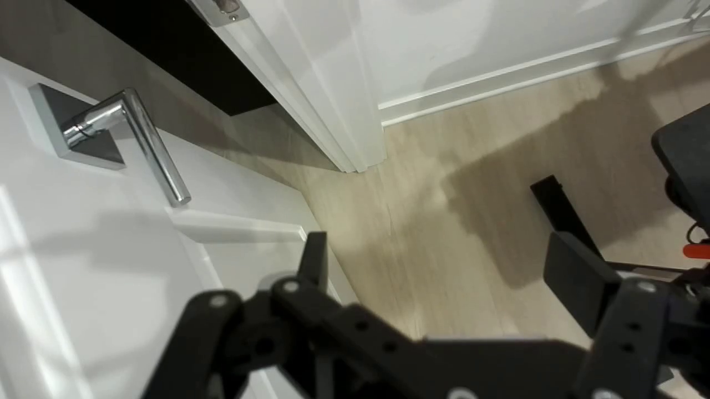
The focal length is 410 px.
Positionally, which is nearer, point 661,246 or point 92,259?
point 92,259

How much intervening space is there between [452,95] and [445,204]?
1.043 ft

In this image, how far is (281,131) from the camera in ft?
4.291

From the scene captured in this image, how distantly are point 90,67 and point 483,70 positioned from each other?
3.166 ft

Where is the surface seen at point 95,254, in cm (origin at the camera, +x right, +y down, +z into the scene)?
(-20.5, 4.2, 31.9)

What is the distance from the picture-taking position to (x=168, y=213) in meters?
0.454

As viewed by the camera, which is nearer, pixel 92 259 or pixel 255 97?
pixel 92 259

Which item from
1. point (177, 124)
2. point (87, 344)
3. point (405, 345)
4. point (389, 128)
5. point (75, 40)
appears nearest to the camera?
point (405, 345)

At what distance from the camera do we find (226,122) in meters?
1.282

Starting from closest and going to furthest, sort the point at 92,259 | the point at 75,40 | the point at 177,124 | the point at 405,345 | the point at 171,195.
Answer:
1. the point at 405,345
2. the point at 92,259
3. the point at 171,195
4. the point at 75,40
5. the point at 177,124

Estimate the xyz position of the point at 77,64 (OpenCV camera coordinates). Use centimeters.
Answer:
(-65.4, -32.2, 95.3)

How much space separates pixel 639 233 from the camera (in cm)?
116.4

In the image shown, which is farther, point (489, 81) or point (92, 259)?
point (489, 81)

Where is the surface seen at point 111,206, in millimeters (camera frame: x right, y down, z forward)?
(-224, 5, 372)

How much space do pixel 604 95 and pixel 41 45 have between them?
58.14 inches

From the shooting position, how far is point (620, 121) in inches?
47.55

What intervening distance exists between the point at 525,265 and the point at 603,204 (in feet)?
0.947

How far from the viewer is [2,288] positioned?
0.244 m

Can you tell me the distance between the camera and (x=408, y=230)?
1231mm

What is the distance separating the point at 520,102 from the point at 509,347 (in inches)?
50.44

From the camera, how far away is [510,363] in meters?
0.088

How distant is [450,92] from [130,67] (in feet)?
2.770

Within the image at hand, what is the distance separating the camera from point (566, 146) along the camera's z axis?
1.214 m
